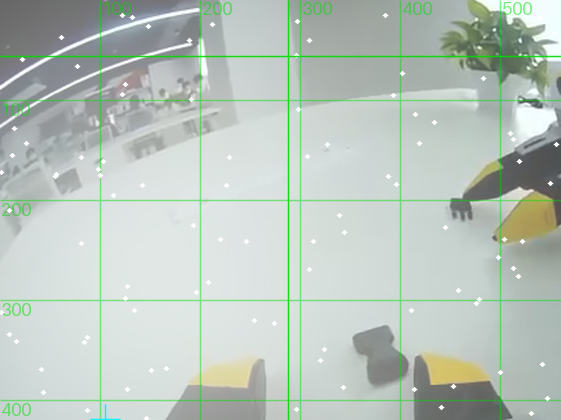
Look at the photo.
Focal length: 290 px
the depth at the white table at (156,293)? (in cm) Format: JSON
{"estimate_cm": 20.3}
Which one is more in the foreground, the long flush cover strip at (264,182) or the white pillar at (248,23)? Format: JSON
{"estimate": "long flush cover strip"}
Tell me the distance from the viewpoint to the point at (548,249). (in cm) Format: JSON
{"estimate_cm": 14.5}
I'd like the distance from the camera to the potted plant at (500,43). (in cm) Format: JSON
{"estimate_cm": 51.0}
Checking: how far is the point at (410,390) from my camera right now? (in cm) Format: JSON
{"estimate_cm": 10.0}
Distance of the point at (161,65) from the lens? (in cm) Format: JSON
{"estimate_cm": 435.5}
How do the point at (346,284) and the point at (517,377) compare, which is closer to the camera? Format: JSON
{"estimate": "point at (517,377)"}
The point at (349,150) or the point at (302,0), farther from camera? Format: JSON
{"estimate": "point at (302,0)"}
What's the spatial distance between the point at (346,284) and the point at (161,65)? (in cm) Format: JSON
{"estimate_cm": 542.6}
